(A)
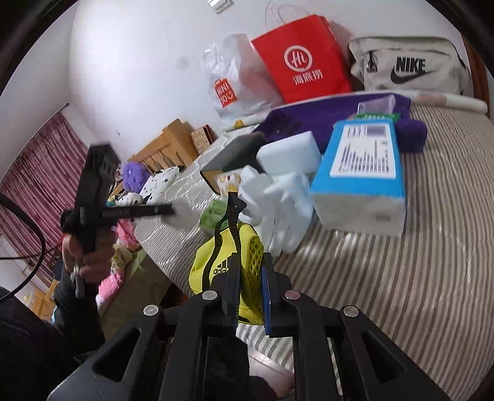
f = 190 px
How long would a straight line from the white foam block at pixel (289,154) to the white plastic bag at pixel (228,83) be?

Approx. 47.8 centimeters

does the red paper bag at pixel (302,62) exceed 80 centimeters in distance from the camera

No

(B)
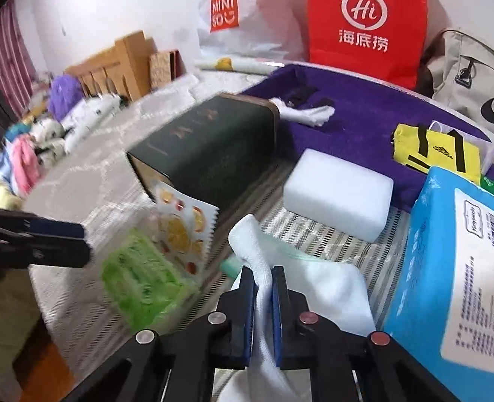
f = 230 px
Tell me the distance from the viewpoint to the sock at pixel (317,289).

Approx. 12.9 centimeters

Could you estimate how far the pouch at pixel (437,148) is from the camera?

Approx. 17.7 centimeters

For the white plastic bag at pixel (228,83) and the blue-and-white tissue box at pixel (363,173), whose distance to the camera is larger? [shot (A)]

The white plastic bag

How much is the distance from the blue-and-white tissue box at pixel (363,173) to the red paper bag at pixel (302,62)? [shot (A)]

Approx. 47.5 centimeters

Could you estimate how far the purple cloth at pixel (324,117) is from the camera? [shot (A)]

Approx. 39.2 centimeters

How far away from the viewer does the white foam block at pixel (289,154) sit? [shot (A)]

Approx. 22.5 centimeters

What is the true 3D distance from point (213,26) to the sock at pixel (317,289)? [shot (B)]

Approx. 53.2 centimeters

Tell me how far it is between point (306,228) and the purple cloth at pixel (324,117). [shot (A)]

Approx. 32.2 centimeters

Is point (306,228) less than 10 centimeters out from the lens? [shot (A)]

No

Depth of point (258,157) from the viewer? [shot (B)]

Approx. 20.0 centimeters

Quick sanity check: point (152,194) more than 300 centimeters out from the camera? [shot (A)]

No

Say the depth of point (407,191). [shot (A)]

Approx. 17.0 centimeters

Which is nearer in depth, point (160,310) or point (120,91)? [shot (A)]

Point (160,310)

